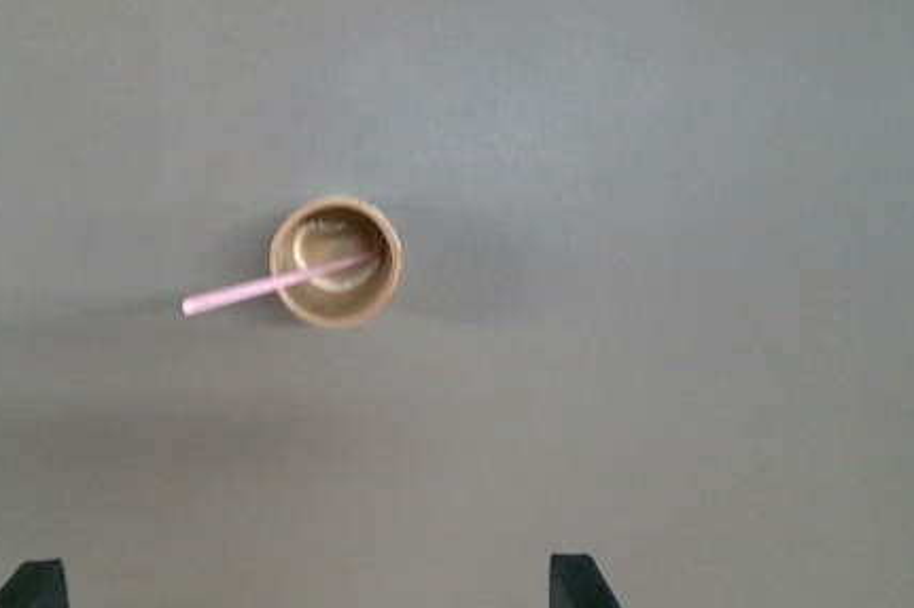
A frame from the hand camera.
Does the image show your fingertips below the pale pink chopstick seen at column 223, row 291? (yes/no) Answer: Yes.
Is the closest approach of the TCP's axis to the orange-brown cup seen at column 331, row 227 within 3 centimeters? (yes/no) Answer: No
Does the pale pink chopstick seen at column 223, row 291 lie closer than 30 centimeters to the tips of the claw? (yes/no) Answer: No
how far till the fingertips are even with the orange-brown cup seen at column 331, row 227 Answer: The remaining forward travel before the fingers are even with the orange-brown cup seen at column 331, row 227 is 424 millimeters.
